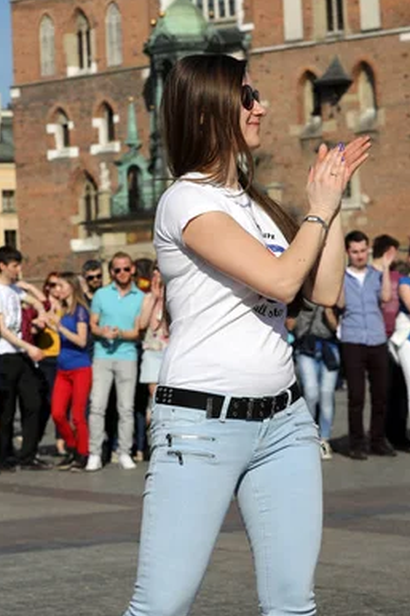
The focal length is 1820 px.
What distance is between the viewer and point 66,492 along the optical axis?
1315 cm

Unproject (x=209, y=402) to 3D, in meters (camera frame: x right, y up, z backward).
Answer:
(0.01, -0.23, -4.44)

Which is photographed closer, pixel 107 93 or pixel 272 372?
pixel 272 372

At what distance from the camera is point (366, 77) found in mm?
50564

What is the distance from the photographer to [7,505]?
12.2m

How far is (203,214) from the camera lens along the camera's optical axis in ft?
14.6

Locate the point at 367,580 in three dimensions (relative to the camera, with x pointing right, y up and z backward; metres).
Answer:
(0.72, -1.21, -8.09)

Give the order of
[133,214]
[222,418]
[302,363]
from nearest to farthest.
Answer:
1. [222,418]
2. [302,363]
3. [133,214]

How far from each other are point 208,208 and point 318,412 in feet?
36.8

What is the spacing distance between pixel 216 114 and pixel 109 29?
51722mm

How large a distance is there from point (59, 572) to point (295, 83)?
143 feet

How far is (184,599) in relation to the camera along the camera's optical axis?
4.42m

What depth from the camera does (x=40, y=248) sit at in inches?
2245

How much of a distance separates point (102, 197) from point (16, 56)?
686 centimetres

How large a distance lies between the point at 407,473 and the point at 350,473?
0.44 metres

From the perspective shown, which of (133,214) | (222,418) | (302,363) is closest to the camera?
(222,418)

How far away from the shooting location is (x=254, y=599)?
769 cm

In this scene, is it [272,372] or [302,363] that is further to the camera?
[302,363]

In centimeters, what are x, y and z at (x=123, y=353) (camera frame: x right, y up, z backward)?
(-69, -39, -1550)

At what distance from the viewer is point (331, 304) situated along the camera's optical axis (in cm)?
440

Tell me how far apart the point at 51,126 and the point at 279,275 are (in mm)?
53246

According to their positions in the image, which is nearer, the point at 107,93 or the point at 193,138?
the point at 193,138

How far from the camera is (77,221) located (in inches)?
2209
